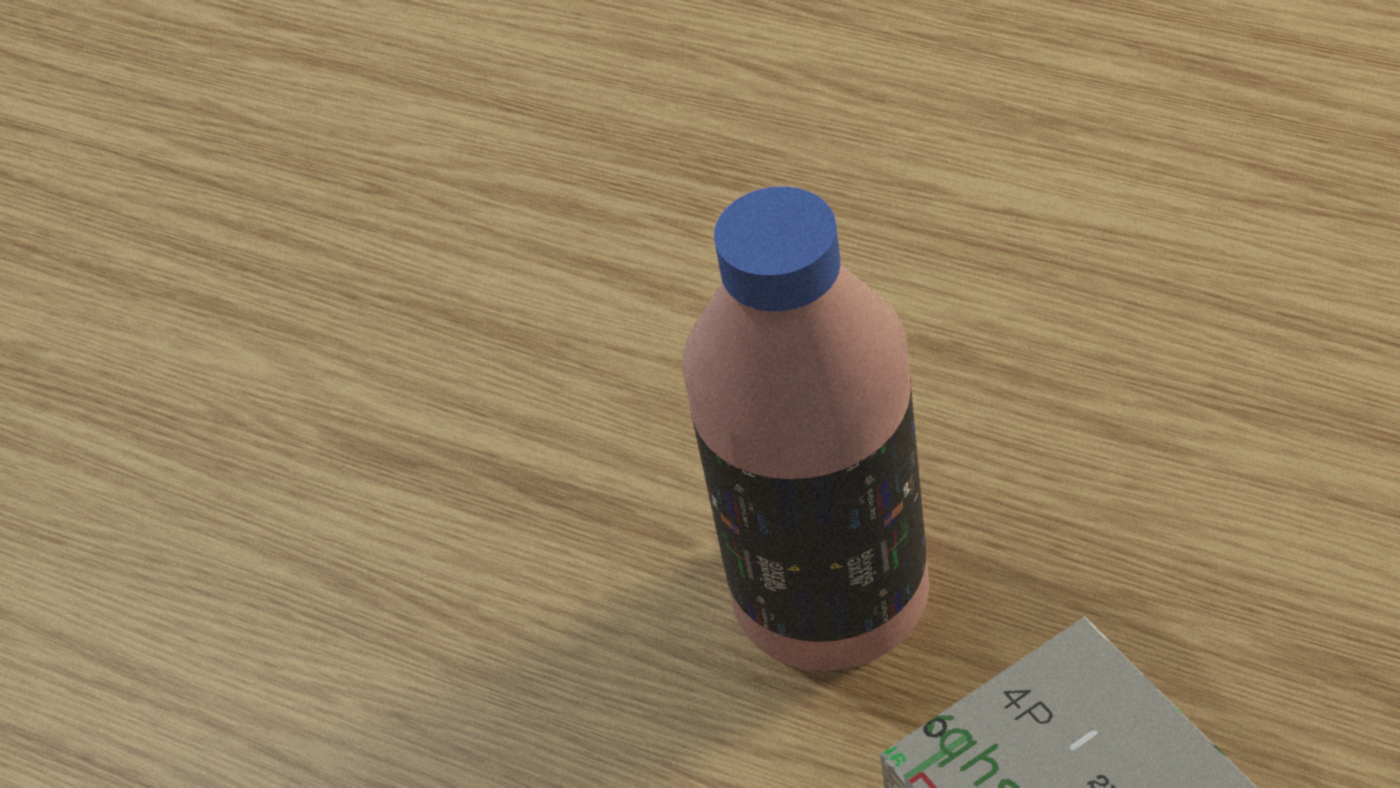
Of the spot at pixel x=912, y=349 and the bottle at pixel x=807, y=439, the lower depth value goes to the bottle at pixel x=807, y=439.
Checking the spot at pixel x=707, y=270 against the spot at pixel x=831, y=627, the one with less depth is the spot at pixel x=831, y=627.
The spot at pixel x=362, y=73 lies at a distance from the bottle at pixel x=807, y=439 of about 34.5 cm.
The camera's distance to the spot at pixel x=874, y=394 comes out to 54.9 cm.
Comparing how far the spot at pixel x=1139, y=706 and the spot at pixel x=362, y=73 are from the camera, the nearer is the spot at pixel x=1139, y=706.
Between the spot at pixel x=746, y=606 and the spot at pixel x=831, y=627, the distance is 2.6 cm.
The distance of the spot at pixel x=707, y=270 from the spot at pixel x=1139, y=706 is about 27.0 cm.
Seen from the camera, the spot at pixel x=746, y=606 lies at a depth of 62.1 cm.
